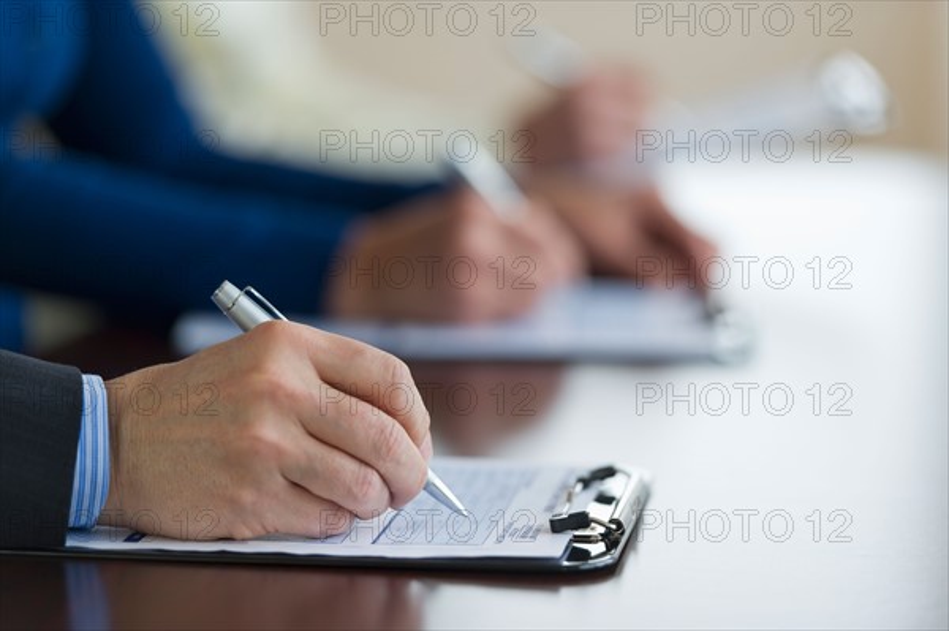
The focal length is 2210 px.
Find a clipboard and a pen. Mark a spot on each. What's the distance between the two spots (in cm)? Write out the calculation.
Clipboard: at (573, 513), depth ≈ 88.9 cm
Pen: at (264, 312), depth ≈ 91.8 cm
Gap in the image plane ≈ 15.1 cm
Depth gap = 91.8 − 88.9 = 2.9 cm
Distance = √(gap in the image plane² + depth gap²) = √(15.1² + 2.9²) = 15.4 cm
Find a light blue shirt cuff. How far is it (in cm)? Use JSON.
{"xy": [90, 456], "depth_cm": 88.0}
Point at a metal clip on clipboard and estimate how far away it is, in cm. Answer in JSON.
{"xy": [600, 514], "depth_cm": 89.9}
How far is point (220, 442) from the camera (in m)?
0.87
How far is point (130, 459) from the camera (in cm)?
88.2
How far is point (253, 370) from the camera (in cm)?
87.7
